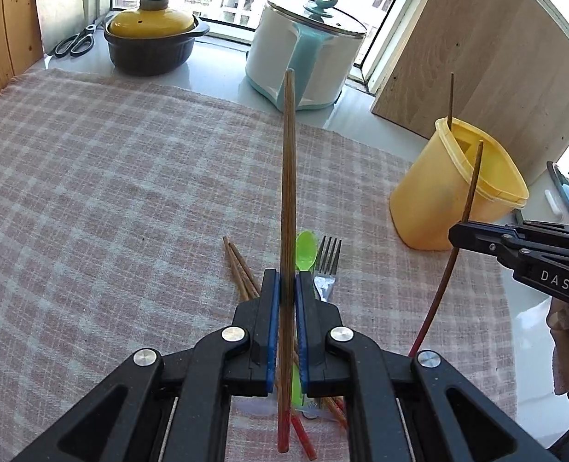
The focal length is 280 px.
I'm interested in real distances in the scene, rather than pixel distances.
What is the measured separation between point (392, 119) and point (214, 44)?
394mm

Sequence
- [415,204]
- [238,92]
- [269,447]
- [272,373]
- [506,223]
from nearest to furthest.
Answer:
[272,373] < [269,447] < [415,204] < [238,92] < [506,223]

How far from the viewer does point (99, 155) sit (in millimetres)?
274

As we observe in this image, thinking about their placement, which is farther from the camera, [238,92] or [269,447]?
[238,92]

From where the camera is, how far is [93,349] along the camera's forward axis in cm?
18.3

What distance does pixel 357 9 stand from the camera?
439 millimetres

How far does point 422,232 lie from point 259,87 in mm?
319

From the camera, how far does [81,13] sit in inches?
14.27

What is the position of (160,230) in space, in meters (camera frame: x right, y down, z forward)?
(-0.120, 0.001, 0.258)

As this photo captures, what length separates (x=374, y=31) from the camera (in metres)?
0.472

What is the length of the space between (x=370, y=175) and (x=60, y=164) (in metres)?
0.412

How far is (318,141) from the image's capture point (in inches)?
15.39

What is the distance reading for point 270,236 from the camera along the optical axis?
0.957 feet

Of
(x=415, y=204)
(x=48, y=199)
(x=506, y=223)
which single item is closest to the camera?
(x=48, y=199)

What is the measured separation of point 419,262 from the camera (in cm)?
33.3

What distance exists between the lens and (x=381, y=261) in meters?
0.317

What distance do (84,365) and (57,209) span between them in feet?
0.530

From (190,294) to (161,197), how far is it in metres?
0.107

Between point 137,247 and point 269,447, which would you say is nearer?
point 269,447

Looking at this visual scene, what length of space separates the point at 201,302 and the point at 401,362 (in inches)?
7.78

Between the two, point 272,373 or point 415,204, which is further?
point 415,204

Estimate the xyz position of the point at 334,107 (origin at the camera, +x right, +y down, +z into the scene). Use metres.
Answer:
(0.089, -0.216, 0.463)

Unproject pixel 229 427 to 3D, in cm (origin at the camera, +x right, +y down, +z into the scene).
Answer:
(-4.4, 16.2, 18.8)
